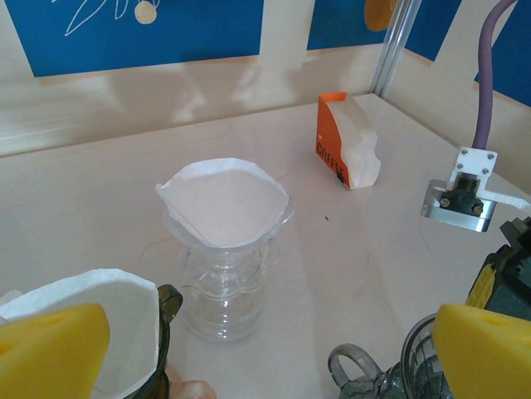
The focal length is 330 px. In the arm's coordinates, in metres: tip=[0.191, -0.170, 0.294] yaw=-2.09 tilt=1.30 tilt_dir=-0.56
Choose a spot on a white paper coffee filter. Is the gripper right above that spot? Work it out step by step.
White paper coffee filter: at (224, 199)
Spot straight below the gripper: below the image
Gap right in the image ≈ -0.027 m
Gap up in the image ≈ 0.172 m
Image right, in the arm's axes = (cos(yaw), sin(yaw)) = (cos(-2.09), sin(-2.09)) = (-0.496, -0.868)
Image up, in the arm's axes = (-sin(yaw), cos(yaw)) = (0.868, -0.496)
Move = gap right × image right + gap up × image up = -0.027 × (-0.496, -0.868) + 0.172 × (0.868, -0.496) = (0.163, -0.062) m
New position = tip + move = (0.191, -0.170) + (0.163, -0.062) = (0.354, -0.232) m
Distance to move = √(0.163² + (-0.062)²) = 0.174 m
Lined up (within 0.02 m)? 0.174 ≥ 0.02, so no
